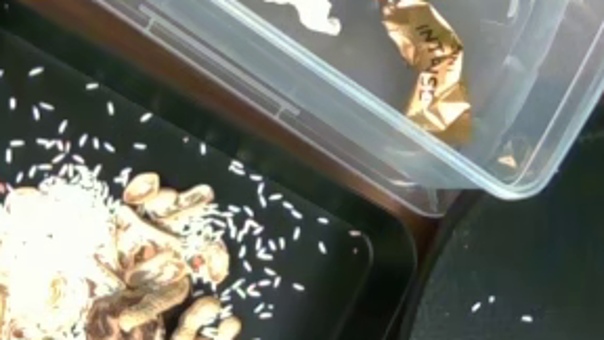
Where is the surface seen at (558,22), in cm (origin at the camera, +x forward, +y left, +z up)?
(41.5, -15.9, 9.2)

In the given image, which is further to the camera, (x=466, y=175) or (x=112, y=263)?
(x=112, y=263)

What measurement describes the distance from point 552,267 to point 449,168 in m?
0.152

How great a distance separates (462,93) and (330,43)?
80 millimetres

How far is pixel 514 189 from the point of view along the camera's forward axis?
0.301 metres

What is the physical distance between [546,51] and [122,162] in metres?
0.257

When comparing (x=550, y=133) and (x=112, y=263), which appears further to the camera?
(x=112, y=263)

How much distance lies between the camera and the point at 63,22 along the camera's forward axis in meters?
0.360

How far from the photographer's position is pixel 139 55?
368 millimetres

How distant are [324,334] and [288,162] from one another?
0.318 ft

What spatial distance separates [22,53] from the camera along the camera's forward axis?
1.159 ft

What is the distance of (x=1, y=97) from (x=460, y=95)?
0.802 ft

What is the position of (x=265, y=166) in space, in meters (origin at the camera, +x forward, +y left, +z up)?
(0.374, 0.020, 0.002)

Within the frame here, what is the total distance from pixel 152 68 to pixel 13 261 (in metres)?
0.121

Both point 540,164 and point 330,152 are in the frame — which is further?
point 330,152

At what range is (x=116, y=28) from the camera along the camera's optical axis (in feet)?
1.199

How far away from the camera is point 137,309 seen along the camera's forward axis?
0.338 m

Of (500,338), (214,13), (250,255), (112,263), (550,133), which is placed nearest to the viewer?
(214,13)

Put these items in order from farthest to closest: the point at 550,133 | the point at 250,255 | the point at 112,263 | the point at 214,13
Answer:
the point at 250,255
the point at 112,263
the point at 550,133
the point at 214,13

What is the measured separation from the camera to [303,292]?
377 mm

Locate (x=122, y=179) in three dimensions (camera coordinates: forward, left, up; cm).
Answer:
(35.9, 9.4, -0.5)

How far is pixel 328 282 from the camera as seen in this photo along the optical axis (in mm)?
381

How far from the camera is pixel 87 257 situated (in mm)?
346
